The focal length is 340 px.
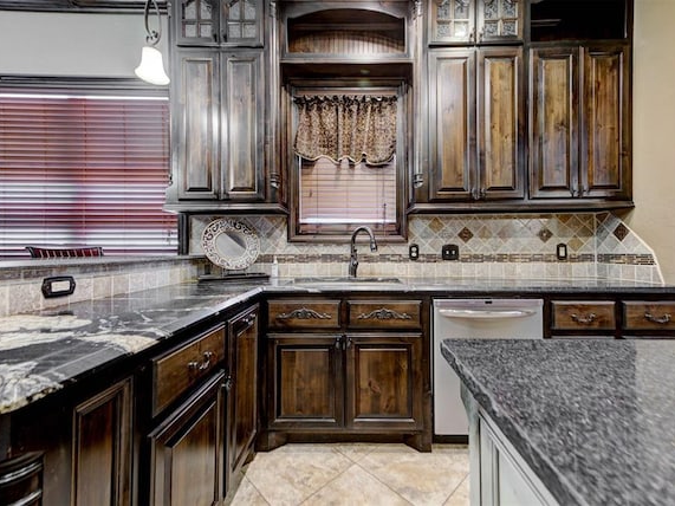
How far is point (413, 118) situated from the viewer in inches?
96.1

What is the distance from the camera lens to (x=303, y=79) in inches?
103

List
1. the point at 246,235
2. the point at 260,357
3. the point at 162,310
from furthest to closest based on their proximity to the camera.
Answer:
the point at 246,235, the point at 260,357, the point at 162,310

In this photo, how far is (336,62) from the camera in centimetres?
233

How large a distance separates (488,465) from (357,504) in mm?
1206

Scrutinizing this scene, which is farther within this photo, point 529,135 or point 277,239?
point 277,239

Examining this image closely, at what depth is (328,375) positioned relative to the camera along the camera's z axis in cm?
201

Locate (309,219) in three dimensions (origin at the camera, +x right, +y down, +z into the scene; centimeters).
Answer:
(-22, -27, 269)

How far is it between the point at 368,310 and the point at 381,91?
172 cm

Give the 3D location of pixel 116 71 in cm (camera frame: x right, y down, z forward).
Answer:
(-165, -136, 261)

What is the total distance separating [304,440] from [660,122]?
2.99m

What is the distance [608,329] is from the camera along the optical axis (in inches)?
74.5

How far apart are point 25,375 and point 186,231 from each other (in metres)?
2.15

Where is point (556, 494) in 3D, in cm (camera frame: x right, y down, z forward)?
(23, 25, 34)

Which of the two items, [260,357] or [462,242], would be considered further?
[462,242]

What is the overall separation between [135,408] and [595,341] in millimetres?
1141

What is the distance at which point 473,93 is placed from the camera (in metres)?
2.24

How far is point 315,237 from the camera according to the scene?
104 inches

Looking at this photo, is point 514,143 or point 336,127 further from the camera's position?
point 336,127

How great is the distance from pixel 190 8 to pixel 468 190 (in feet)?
7.31

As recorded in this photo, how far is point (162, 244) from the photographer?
2646 millimetres

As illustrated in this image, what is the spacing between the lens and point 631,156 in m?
2.17

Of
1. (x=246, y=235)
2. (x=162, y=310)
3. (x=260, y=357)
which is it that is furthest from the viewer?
(x=246, y=235)
